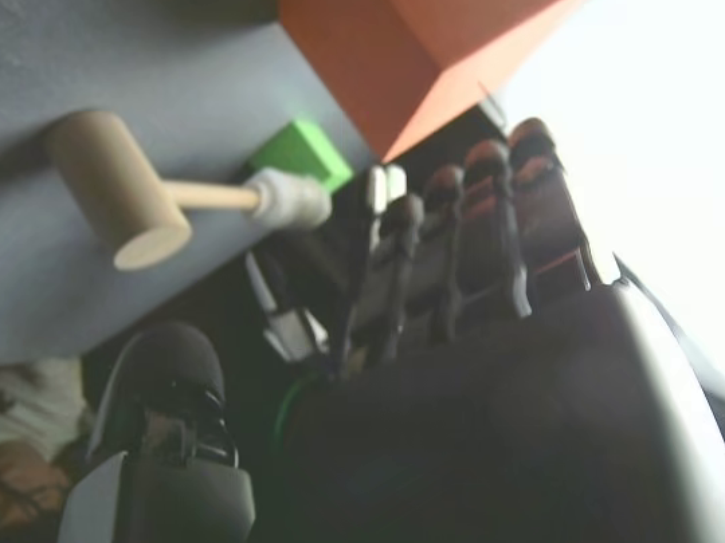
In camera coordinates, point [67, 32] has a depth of seven inches.
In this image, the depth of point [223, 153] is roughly fifteen inches.
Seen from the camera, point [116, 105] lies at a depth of ten inches.
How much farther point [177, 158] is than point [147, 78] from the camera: four inches.
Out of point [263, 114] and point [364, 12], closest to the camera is point [364, 12].
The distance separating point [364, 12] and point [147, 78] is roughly five inches.
